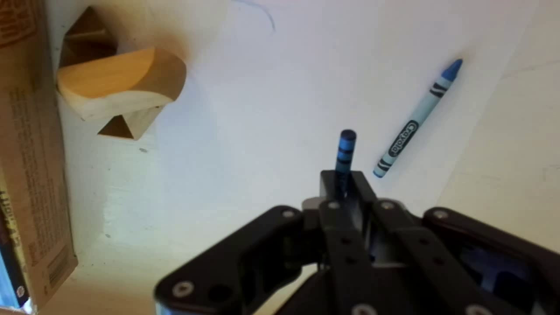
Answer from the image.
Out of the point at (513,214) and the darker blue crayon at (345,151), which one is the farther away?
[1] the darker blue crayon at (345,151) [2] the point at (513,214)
[2] the point at (513,214)
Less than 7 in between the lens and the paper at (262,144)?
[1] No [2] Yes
[1] No
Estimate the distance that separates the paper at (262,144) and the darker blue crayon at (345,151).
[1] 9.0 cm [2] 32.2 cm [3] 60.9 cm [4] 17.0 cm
[1] 9.0 cm
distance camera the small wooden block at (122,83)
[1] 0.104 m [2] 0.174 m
[2] 0.174 m
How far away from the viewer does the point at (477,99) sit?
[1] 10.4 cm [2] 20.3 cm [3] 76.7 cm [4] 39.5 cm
[2] 20.3 cm
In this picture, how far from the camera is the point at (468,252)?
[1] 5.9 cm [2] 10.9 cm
[2] 10.9 cm
